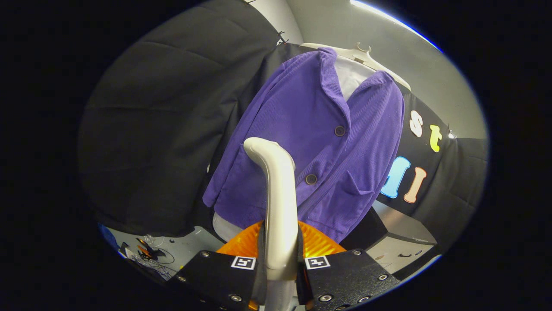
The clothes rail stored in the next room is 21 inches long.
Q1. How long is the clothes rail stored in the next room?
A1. 21 inches

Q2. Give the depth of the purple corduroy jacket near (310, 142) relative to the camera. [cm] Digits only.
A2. 27.7

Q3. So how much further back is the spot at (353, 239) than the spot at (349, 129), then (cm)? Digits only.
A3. 10.6

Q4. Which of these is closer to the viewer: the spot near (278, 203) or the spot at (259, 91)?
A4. spot near (278, 203)

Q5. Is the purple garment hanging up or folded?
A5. hanging up

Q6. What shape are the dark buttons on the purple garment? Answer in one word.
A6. round

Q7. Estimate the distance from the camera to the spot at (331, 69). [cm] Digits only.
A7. 24.8

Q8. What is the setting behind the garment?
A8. There is black fabric behind it, with colourful letters on the right and a pale wall beyond.

